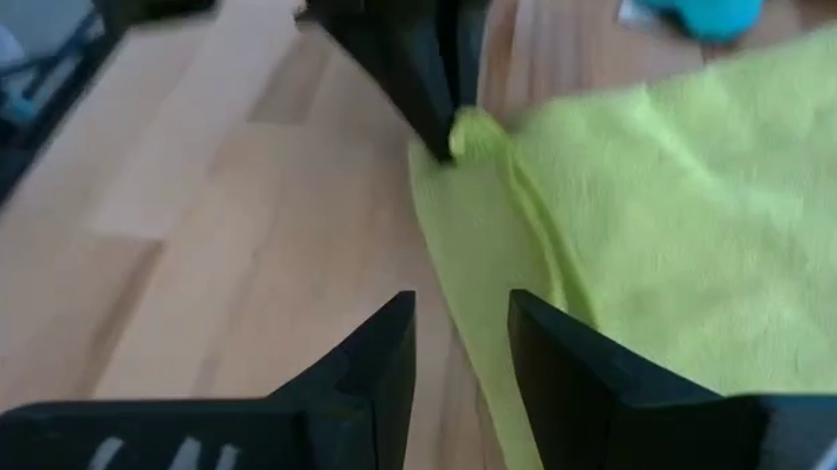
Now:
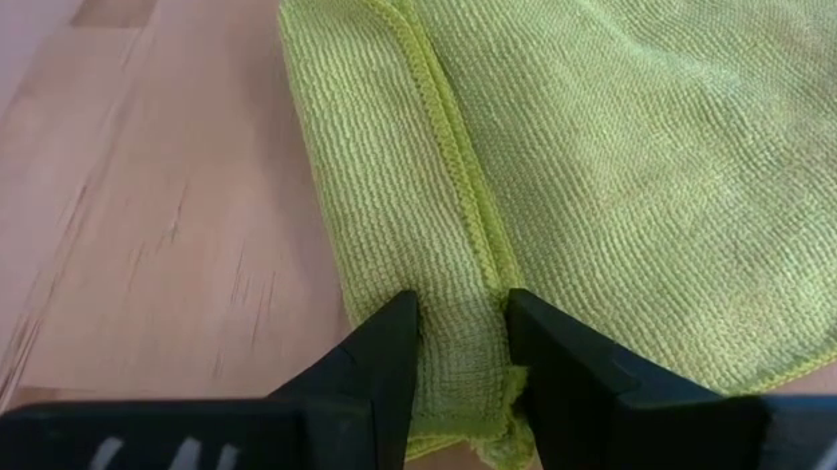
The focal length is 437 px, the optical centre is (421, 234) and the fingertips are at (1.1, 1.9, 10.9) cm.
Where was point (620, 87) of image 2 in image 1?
[690, 218]
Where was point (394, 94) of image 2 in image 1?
[498, 223]
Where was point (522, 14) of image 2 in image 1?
[609, 155]
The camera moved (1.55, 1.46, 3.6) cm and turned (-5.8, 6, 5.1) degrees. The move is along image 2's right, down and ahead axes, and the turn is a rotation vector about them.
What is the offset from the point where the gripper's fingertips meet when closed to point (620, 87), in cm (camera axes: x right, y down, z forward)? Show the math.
Match in image 1: (690, 218)
Lens distortion: small
With the camera's turn undone = (690, 218) rotated by (5.8, -6, -5.1) degrees = (629, 155)
Disparity in y = 155 − 87 = 68 px
Pixels from centre = 155 − 234 = -79 px
Depth = (focal length × move down − pixels from centre × move ahead) / disparity = (437 × 1.46 − (-79) × 3.6) / 68 = (638.02 − (-284.4)) / 68 = 922.42 / 68 = 13.6 cm
Right of the camera = (x − centre x) × depth / focal length = (620 − 421) × 13.6 / 437 = 6.2 cm
Down from the camera = (y − centre y) × depth / focal length = (87 − 234) × 13.6 / 437 = -4.6 cm
From the fingertips = (right, down, depth) − fingertips = (6.2, -4.6, 13.6) − (1.1, 1.9, 10.9) = (5.1, -6.5, 2.7) cm
If I closed now, would that point be between the fingertips? no
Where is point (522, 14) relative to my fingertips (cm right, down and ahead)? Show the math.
Match in image 1: (609, 155)
Lens distortion: small
With the camera's turn undone = (609, 155) rotated by (5.8, -6, -5.1) degrees = (551, 98)
Disparity in y = 98 − 14 = 84 px
Pixels from centre = 98 − 234 = -136 px
Depth = (focal length × move down − pixels from centre × move ahead) / disparity = (437 × 1.46 − (-136) × 3.6) / 84 = (638.02 − (-489.6)) / 84 = 1127.62 / 84 = 13.4 cm
Right of the camera = (x − centre x) × depth / focal length = (522 − 421) × 13.4 / 437 = 3.1 cm
Down from the camera = (y − centre y) × depth / focal length = (14 − 234) × 13.4 / 437 = -6.7 cm
From the fingertips = (right, down, depth) − fingertips = (3.1, -6.7, 13.4) − (1.1, 1.9, 10.9) = (2.0, -8.6, 2.5) cm
If I closed now, would that point be between the fingertips? no
